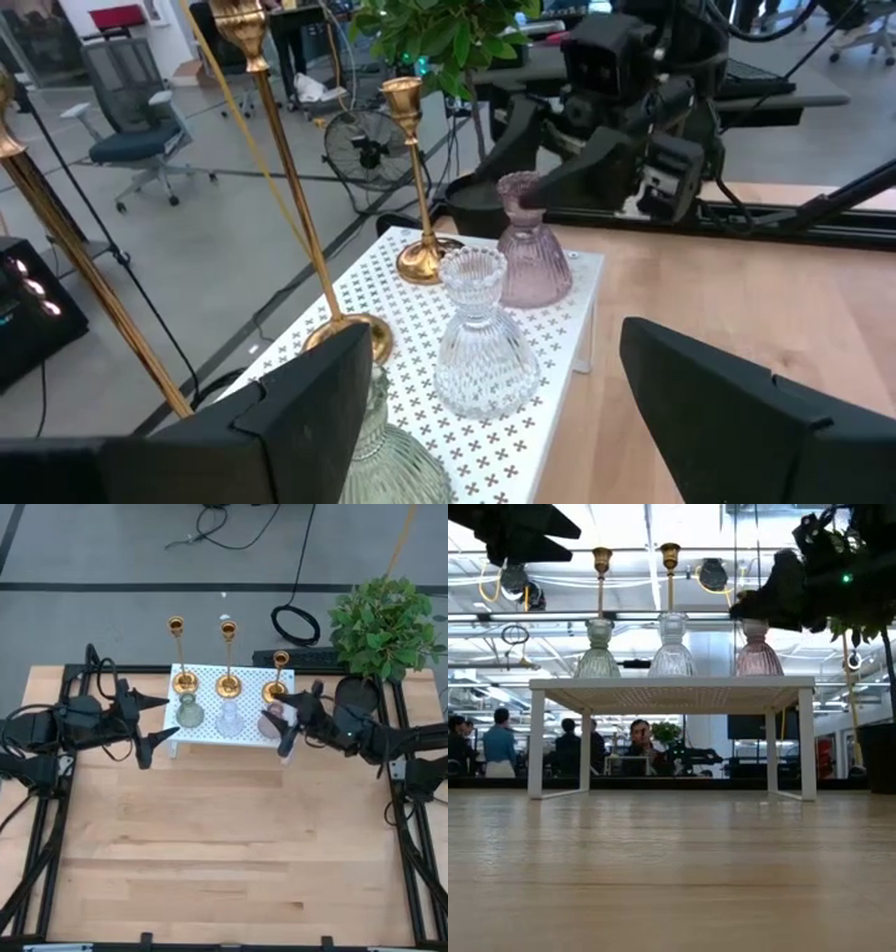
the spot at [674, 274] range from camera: 22.3 inches
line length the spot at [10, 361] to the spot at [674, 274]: 95.1 inches
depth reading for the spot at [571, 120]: 13.4 inches
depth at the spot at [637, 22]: 11.4 inches
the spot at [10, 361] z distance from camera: 70.6 inches
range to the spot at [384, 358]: 12.5 inches
